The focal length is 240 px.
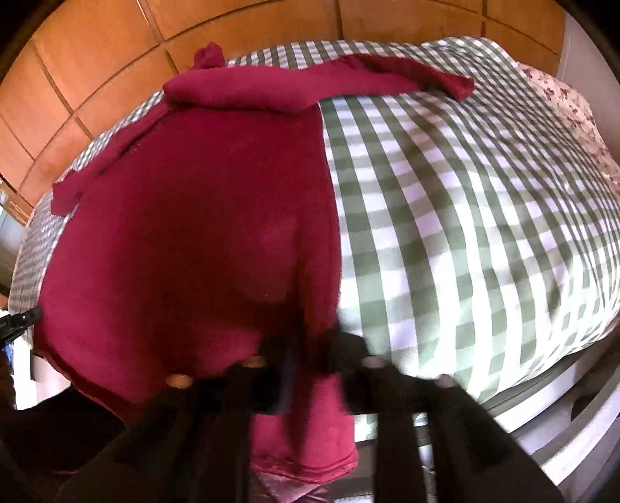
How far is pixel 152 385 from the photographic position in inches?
4.21

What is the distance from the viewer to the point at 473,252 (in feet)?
0.410

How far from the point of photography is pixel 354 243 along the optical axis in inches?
5.58

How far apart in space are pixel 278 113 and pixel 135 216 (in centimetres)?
15.4

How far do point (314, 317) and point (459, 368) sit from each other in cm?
9.0

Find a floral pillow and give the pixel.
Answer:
(574,108)

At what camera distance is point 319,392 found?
102mm

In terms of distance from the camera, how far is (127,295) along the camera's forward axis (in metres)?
0.131

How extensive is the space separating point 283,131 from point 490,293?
0.193 m

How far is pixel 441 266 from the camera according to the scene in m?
0.123

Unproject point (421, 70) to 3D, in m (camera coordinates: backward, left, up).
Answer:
(-0.210, -0.146, 0.245)

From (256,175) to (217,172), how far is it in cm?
3.4

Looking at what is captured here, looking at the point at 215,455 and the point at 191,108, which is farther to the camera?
the point at 191,108

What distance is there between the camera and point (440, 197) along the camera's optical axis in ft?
0.462

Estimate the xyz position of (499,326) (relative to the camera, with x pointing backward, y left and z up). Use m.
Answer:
(-0.109, -0.118, -0.041)

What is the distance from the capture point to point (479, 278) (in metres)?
0.120

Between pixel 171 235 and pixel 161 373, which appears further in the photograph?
pixel 171 235

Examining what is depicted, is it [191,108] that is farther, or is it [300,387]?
[191,108]

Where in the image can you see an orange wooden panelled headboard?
(97, 58)
